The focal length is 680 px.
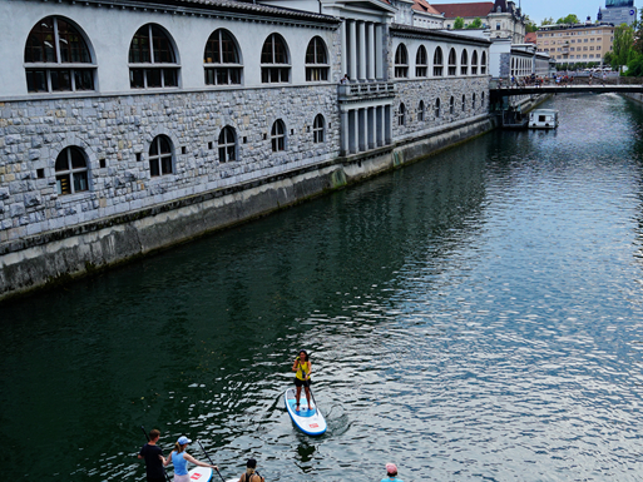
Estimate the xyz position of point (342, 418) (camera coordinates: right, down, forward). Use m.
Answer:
(0.56, 4.57, 17.34)

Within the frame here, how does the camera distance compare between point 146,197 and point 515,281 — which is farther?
point 146,197

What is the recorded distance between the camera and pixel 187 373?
20.3 metres

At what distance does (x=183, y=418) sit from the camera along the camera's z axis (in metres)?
17.6

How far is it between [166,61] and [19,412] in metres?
21.3

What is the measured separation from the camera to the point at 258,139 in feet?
136

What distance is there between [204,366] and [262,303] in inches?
221

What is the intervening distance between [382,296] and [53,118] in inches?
600

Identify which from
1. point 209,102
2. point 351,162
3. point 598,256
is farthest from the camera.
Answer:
point 351,162

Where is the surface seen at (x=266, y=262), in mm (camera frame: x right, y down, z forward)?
(-2507, 989, 31398)

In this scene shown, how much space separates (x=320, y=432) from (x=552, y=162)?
50308 millimetres

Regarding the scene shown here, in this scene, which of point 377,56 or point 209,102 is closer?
point 209,102

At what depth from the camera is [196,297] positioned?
87.8 feet

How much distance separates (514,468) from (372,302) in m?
11.5

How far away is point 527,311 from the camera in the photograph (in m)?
24.2

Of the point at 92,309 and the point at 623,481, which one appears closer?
the point at 623,481

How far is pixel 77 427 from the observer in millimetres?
17485

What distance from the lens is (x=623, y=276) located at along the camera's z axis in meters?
27.8

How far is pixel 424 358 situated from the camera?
2069cm

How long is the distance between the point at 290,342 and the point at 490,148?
5598 cm

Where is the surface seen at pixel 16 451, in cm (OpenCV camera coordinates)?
(-726, 504, 1648)

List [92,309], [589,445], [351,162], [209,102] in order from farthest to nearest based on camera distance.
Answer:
[351,162]
[209,102]
[92,309]
[589,445]

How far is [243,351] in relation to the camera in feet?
71.8
